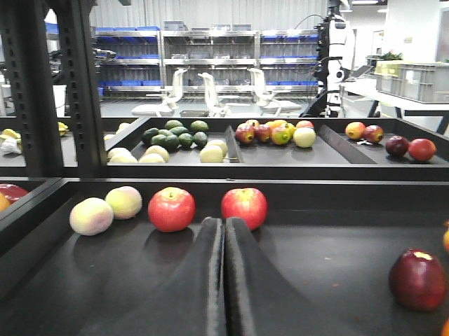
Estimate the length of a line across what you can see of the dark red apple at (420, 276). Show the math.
Actual size ≈ 8.4 cm
Endpoints: (406, 306), (432, 254)
Size in pixels = √((432 − 406)² + (306 − 254)²) = 58 px
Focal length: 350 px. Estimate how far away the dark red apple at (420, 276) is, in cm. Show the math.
Distance from the camera = focal length × actual size / size in pixels = 350 × 8.4 / 58 = 50.7 cm
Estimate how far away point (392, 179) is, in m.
0.941
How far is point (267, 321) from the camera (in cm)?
6.2
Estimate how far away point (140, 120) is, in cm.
158.7
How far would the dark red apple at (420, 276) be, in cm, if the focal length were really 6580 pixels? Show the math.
Distance from the camera = focal length × actual size / size in pixels = 6580 × 8.4 / 58 = 953.0 cm
